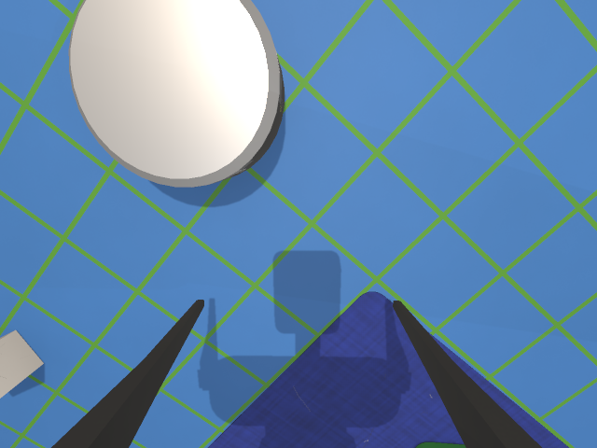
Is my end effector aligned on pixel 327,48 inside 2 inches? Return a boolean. false
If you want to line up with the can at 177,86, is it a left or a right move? Left.
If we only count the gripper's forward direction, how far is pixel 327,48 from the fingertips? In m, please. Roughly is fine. Something like 0.02 meters.
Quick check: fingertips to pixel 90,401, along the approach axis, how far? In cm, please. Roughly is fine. 2 centimeters or so.
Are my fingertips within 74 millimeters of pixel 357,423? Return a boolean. false
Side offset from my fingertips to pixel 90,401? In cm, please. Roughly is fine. Roughly 14 centimeters to the left.
